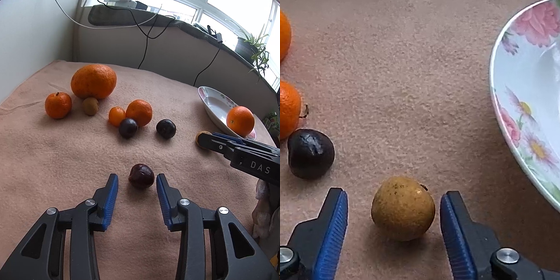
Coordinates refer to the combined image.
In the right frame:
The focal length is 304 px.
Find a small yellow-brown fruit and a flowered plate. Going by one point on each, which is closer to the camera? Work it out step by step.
Small yellow-brown fruit: at (402, 208), depth ≈ 11.5 cm
Flowered plate: at (535, 87), depth ≈ 14.7 cm
Depths: 11.5 < 14.7
Closer to the camera: small yellow-brown fruit
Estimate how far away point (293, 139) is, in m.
0.16
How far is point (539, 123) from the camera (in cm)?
13.0
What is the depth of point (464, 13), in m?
0.23
